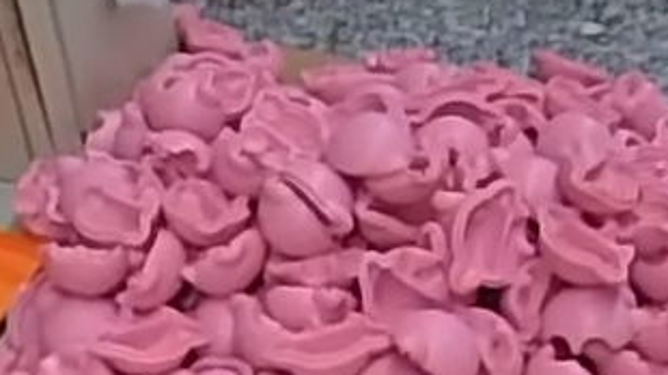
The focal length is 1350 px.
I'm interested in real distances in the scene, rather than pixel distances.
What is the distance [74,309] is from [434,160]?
0.126 m

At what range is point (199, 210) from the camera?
454 millimetres

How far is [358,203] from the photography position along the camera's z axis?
0.428m

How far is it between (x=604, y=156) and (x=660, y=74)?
0.164 m

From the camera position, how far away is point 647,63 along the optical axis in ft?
1.934

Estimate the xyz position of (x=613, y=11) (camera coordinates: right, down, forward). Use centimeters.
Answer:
(12.9, -8.1, 61.9)

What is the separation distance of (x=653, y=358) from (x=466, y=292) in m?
0.062

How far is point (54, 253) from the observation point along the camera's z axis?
440mm

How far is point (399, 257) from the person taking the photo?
16.24 inches

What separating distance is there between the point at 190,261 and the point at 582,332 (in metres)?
0.131

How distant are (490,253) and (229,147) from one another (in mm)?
103

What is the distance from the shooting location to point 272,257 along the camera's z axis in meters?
0.438

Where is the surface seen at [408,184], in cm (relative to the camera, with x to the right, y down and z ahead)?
(2.3, -0.1, 42.0)

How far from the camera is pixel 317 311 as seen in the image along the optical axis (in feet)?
1.360

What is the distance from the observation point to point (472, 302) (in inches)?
15.96

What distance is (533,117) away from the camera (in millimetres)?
482

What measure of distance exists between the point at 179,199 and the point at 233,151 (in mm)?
24

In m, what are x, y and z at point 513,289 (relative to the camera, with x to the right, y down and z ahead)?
(0.055, 0.031, 0.411)
